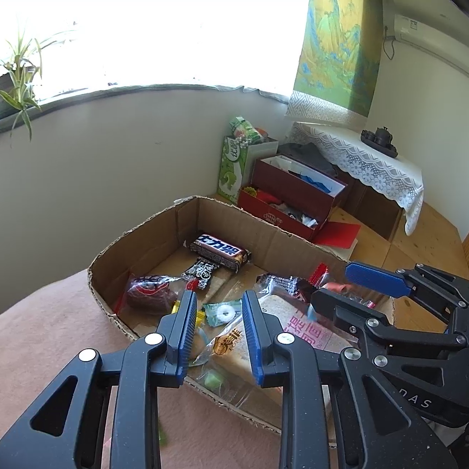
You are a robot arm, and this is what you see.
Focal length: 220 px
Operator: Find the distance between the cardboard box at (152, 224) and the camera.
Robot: About 228 mm from the camera.
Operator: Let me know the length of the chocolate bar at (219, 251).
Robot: Around 64 mm, longest side.
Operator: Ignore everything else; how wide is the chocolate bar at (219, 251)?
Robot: Just about 26 mm.
